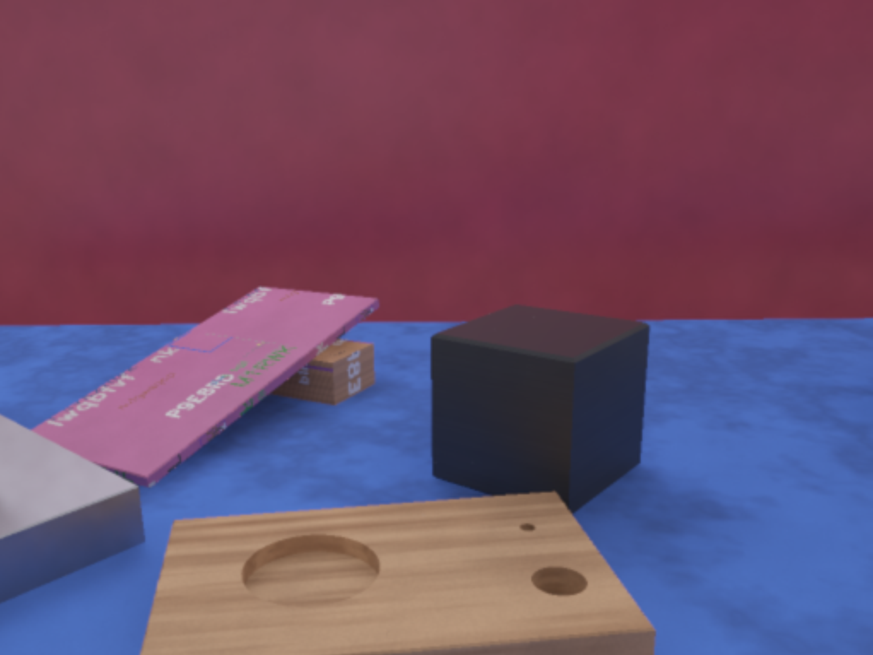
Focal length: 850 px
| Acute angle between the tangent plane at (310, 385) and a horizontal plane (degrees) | 90 |
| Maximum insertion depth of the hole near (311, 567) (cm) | 0.5 |
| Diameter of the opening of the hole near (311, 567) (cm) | 3.4 |
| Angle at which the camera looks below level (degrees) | 15 |
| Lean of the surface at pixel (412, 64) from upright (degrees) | 0 |
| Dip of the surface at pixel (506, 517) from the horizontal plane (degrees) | 0 |
